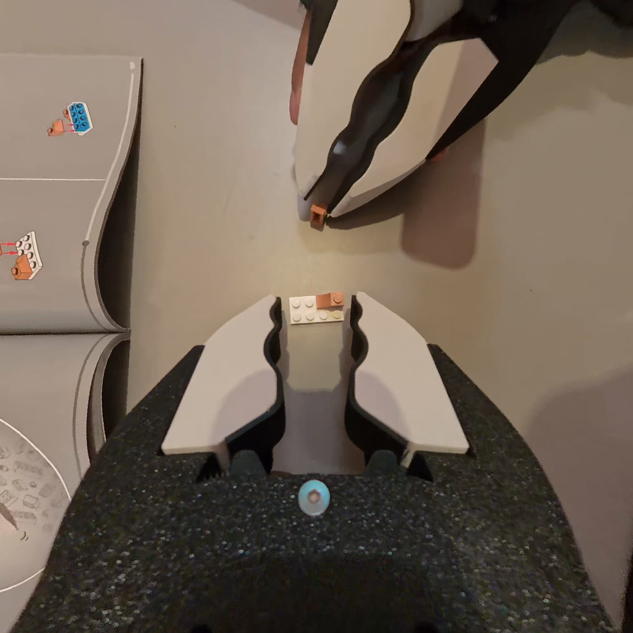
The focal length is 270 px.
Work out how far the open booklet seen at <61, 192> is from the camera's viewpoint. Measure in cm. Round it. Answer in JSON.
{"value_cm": 14}
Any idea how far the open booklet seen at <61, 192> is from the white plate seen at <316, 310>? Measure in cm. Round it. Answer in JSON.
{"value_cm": 15}
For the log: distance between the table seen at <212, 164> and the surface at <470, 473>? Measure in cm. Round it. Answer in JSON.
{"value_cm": 20}
